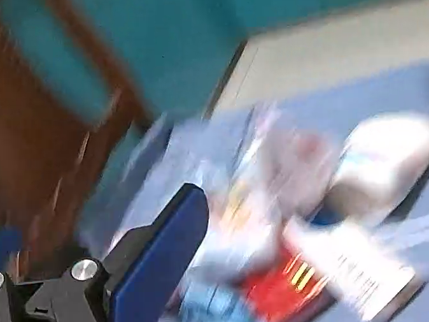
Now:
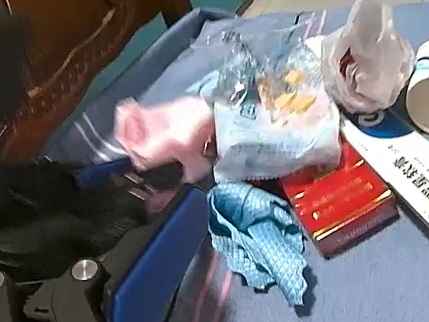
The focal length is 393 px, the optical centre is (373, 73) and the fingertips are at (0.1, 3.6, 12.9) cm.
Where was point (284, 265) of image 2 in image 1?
out of view
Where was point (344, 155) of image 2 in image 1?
[285, 253]
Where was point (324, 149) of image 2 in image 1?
[261, 256]
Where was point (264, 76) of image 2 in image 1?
[215, 189]
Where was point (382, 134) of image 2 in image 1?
[319, 225]
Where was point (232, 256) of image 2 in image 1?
out of view
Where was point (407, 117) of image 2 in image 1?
[338, 207]
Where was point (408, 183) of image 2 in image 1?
[340, 271]
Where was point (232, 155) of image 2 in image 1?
[195, 265]
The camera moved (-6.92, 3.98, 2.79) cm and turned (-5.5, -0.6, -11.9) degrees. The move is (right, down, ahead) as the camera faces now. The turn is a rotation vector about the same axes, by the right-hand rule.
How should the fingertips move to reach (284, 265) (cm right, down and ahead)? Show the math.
In image 1: out of view, so can't triangulate
Depth ≈ 19.7 cm
Right of the camera ≈ -5.0 cm
Down from the camera ≈ 10.7 cm
From the fingertips = (right, down, depth) - fingertips = (-5.0, 10.7, 19.7) - (0.1, 3.6, 12.9) = (-5.1, 7.1, 6.8) cm
If I closed now, would that point be between the fingertips? no
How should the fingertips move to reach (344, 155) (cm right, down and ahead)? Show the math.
In image 1: (285, 253)
Lens distortion: too large to triangulate
Depth ≈ 26.2 cm
Right of the camera = (x - centre x) * depth / focal length = (344 - 373) * 26.2 / 393 = -1.9 cm
Down from the camera = (y - centre y) * depth / focal length = (155 - 73) * 26.2 / 393 = 5.5 cm
From the fingertips = (right, down, depth) - fingertips = (-1.9, 5.5, 26.2) - (0.1, 3.6, 12.9) = (-2.0, 1.9, 13.3) cm
If I closed now, would that point be between the fingertips? no
